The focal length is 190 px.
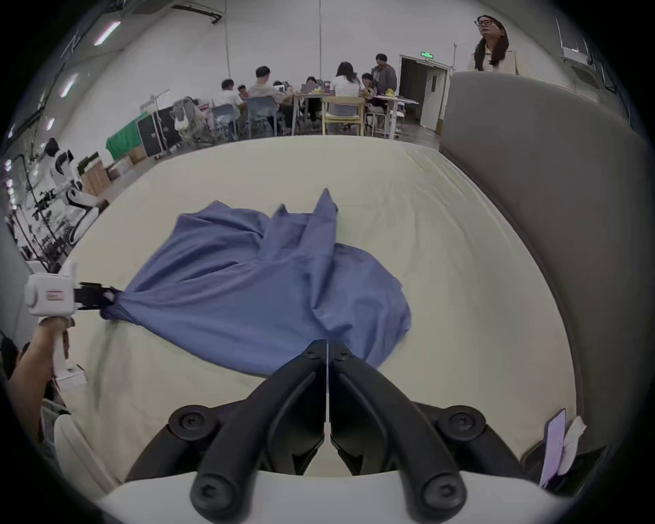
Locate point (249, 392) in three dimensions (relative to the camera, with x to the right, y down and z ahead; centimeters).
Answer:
(-9.8, 16.3, 19.5)

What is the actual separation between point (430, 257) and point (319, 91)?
146.66 inches

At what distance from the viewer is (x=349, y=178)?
1.801 ft

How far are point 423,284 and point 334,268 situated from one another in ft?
0.51

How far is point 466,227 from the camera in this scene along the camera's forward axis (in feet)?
1.34

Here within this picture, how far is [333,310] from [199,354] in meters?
0.20

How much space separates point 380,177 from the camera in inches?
21.96

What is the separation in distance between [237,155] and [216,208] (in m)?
0.50

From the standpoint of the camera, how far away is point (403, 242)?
1.210ft

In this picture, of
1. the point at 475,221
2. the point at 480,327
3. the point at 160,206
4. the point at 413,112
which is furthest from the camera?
the point at 413,112

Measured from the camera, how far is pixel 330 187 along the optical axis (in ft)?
1.67

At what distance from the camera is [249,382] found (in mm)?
203

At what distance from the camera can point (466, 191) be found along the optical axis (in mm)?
544

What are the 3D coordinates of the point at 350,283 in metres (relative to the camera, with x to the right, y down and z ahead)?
(0.034, 0.030, 0.280)

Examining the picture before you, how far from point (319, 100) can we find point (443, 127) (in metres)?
3.76

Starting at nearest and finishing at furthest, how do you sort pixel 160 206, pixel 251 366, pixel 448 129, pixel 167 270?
1. pixel 251 366
2. pixel 167 270
3. pixel 160 206
4. pixel 448 129

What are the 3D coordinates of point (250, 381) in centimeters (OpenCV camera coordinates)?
(-9.7, 15.1, 20.5)

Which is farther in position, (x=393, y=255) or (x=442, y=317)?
(x=393, y=255)

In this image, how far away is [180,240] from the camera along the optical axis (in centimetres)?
36.5

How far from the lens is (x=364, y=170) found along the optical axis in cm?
59.1

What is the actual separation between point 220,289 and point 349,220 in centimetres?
29.0

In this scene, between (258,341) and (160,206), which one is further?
(160,206)

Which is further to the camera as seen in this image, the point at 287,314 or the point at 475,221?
the point at 475,221
